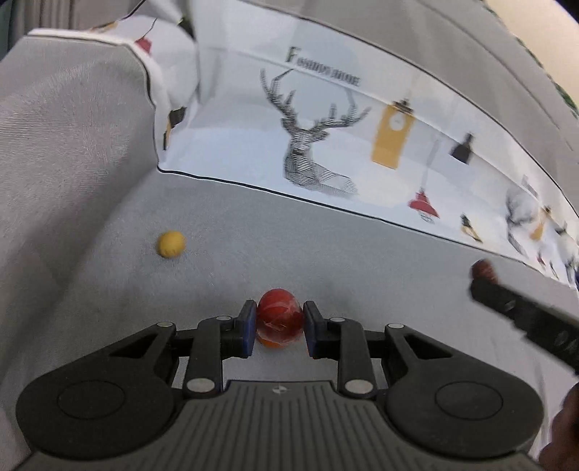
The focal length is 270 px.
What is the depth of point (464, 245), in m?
0.439
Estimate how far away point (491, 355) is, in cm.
29.8
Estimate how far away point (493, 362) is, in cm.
29.1
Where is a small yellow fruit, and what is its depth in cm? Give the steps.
Location: (172, 242)
Endpoints: (171, 231), (171, 258)
Size in the image = 258 - 231 = 27 px
Real size ≈ 2.6 cm
Distance = focal length · real size / size in the image = 270 · 2.6 / 27 = 26.0 cm
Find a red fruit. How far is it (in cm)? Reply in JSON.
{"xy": [280, 316], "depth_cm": 13.9}
